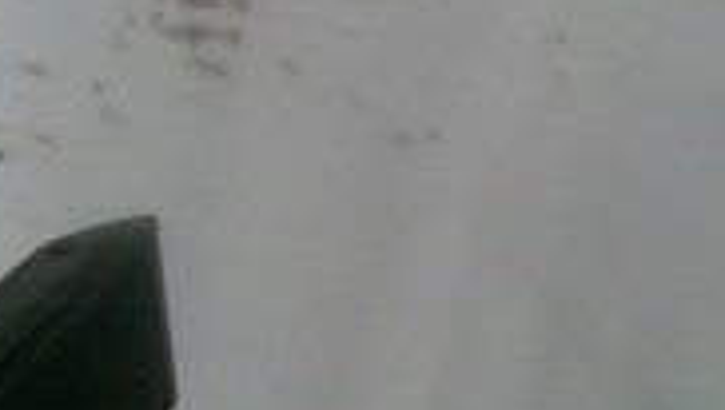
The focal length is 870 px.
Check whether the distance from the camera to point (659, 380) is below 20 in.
Yes

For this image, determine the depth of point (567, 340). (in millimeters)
295 mm

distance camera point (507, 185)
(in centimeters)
28.9 cm

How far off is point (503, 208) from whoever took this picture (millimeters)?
291 mm

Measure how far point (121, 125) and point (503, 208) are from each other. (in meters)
0.132 m

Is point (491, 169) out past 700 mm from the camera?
No

